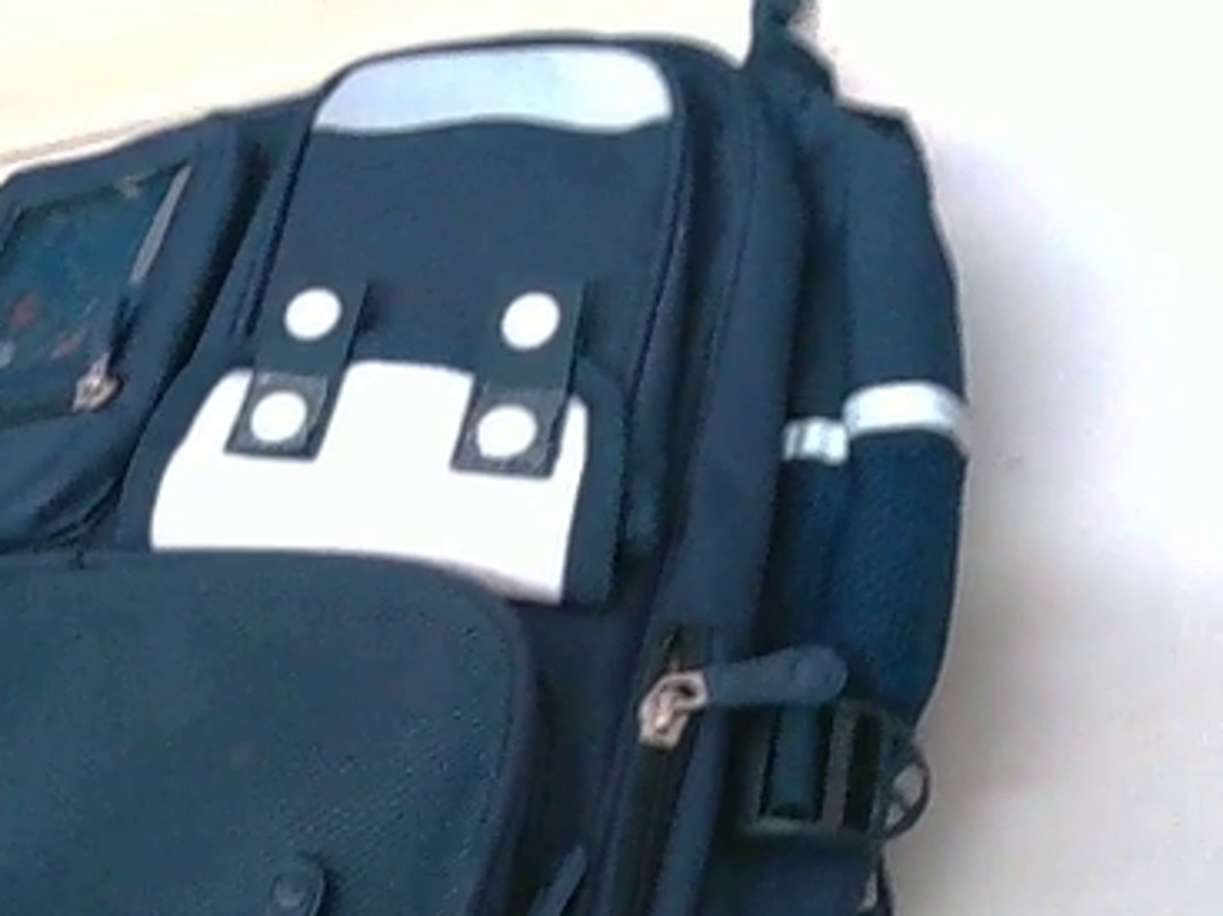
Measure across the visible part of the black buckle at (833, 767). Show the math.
Real size ≈ 2.9 cm
Edges: (833, 704), (833, 844)
Size in the image = 844 − 704 = 140 px
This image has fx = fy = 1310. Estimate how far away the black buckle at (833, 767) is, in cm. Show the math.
Distance from the camera = focal length × real size ÷ size in the image = 1310 × 2.9 ÷ 140 = 27.1 cm
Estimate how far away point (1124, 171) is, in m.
0.396
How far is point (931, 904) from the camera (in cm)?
30.6
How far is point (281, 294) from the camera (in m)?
0.364
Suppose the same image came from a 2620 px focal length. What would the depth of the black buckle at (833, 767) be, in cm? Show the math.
Distance from the camera = focal length × real size ÷ size in the image = 2620 × 2.9 ÷ 140 = 54.3 cm
